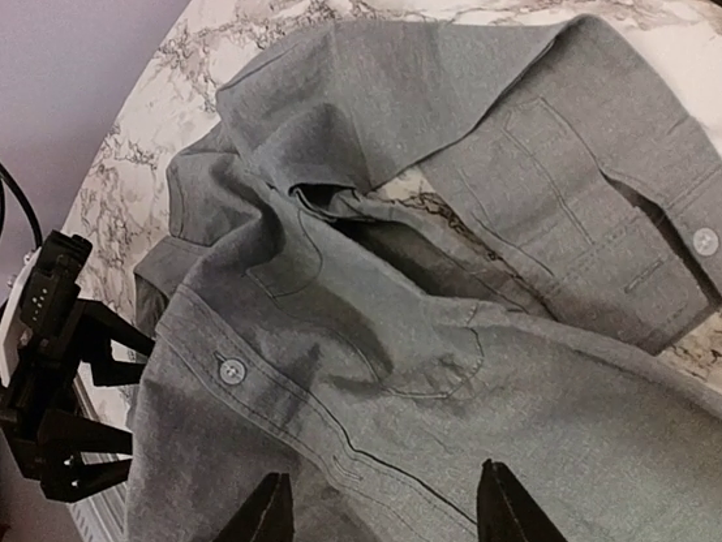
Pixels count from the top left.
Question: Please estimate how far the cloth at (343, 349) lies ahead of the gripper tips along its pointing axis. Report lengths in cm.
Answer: 11.7 cm.

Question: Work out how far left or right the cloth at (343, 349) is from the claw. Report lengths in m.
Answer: Left by 0.016 m.

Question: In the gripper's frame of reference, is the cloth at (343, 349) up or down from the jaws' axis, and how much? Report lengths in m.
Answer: Down by 0.045 m.

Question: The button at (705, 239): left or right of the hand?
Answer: Right.

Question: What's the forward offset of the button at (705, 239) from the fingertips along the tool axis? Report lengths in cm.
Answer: 8.1 cm.

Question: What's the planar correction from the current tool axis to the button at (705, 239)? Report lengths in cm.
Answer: Right by 13.7 cm / up by 3.0 cm.

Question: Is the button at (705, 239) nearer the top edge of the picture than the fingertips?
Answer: Yes.

